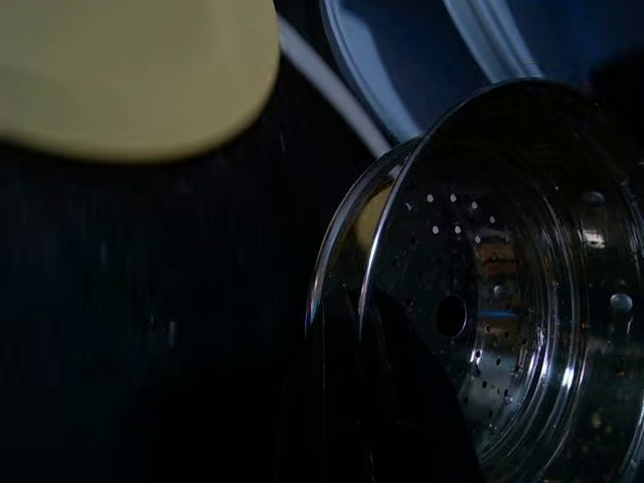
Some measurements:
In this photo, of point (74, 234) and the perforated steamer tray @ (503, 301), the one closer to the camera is point (74, 234).
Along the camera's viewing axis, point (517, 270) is 19.6 centimetres out.
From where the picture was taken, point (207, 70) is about 18.6 centimetres away.
